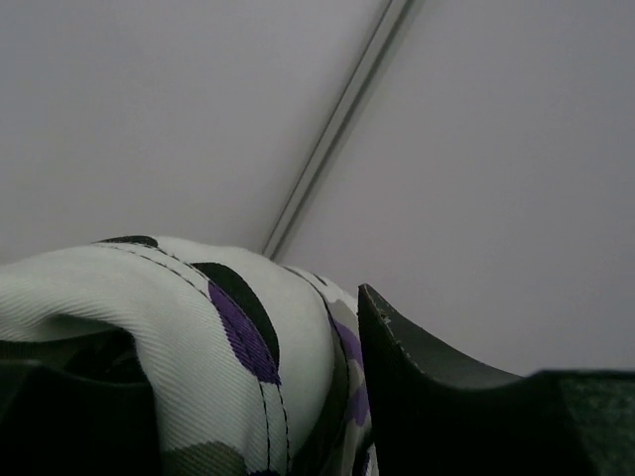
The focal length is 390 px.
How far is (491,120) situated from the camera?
303 millimetres

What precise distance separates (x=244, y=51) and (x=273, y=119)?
3.56 inches

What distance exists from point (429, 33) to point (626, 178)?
0.251 metres

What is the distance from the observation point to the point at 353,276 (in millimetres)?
438

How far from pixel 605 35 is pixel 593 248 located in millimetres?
134

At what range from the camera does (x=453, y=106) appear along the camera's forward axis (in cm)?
34.3

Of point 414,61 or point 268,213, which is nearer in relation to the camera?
point 414,61

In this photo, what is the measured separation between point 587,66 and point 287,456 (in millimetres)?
289

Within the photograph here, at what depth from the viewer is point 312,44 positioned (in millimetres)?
452

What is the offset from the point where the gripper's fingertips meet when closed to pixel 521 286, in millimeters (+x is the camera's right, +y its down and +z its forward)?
(147, 11, 122)

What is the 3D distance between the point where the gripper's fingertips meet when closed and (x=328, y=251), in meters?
0.350

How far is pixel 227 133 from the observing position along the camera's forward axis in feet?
1.645

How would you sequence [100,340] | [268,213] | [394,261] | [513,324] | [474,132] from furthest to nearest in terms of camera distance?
[268,213] > [394,261] > [474,132] > [513,324] > [100,340]

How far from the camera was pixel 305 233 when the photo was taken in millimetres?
565

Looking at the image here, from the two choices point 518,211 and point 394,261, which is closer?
point 518,211

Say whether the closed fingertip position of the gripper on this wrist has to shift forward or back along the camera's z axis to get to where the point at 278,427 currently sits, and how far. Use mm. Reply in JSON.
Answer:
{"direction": "back", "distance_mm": 63}

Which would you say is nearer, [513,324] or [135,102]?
[513,324]

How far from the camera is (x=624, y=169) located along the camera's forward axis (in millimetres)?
225

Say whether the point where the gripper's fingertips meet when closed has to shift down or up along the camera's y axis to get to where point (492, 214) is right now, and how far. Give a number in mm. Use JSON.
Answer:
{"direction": "up", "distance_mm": 40}

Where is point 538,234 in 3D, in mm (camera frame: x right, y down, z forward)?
(151, -5, 264)

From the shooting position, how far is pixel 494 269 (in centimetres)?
28.8

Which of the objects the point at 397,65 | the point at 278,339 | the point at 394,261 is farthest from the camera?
the point at 397,65

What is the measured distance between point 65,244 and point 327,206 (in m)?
0.379

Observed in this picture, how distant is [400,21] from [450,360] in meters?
0.449

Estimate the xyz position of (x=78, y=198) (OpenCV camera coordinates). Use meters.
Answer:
(-0.316, -0.056, 0.510)

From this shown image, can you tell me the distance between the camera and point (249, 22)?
1.385 feet

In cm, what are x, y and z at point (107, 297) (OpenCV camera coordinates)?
(-3.9, 1.0, 7.2)
